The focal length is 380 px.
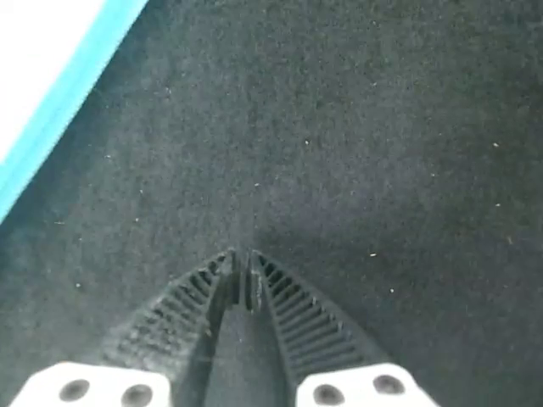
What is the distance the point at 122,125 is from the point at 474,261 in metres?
0.137

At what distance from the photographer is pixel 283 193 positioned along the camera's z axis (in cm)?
14.1

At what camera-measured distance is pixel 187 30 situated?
0.145m

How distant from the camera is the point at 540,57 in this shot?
0.135 metres

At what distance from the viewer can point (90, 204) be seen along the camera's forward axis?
0.147 meters

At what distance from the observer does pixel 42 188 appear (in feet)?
0.484

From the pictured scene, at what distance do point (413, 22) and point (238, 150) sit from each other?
7.8cm

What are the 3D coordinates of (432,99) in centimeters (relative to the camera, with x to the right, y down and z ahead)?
(5.9, -3.6, 13.7)

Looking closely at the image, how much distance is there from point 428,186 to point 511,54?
55 mm

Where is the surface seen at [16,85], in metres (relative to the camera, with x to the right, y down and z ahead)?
(-0.095, -0.044, 0.146)

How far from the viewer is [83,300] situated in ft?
0.481

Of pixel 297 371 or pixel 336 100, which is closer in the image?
pixel 297 371

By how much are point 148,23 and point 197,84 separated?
3.0 centimetres

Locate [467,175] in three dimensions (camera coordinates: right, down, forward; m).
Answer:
(0.070, -0.009, 0.135)

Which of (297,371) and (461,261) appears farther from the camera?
(461,261)

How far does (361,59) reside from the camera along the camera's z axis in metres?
0.140

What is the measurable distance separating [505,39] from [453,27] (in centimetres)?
1.9

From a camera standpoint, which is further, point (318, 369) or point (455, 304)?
point (455, 304)

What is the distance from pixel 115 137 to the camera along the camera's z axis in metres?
0.147

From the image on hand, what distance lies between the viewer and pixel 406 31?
0.139m

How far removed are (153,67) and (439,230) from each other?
12.1cm
